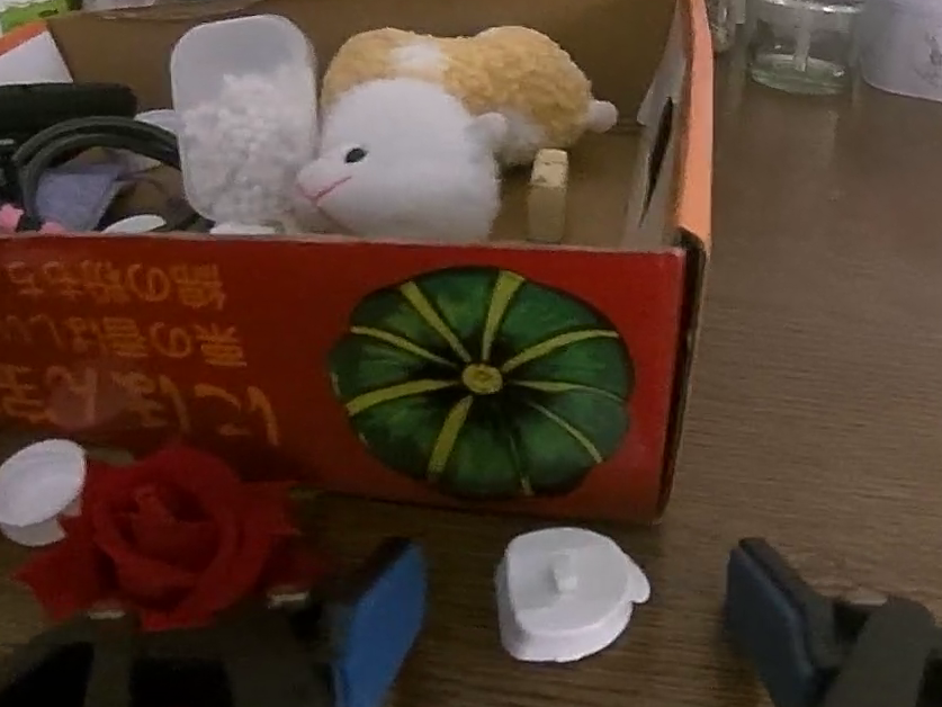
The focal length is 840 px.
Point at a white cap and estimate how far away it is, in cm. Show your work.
Location: (566, 597)
Endpoints: (495, 595), (648, 595)
Span in pixels = 648 - 495 = 153 px
True span ≈ 3.0 cm
Depth = focal length * true span / span in pixels = 840 * 3.0 / 153 = 16.5 cm
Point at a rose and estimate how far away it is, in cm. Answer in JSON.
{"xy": [172, 546], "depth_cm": 13.5}
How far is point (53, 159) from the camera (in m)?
0.264
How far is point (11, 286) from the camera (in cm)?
15.8
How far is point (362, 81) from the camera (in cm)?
27.1
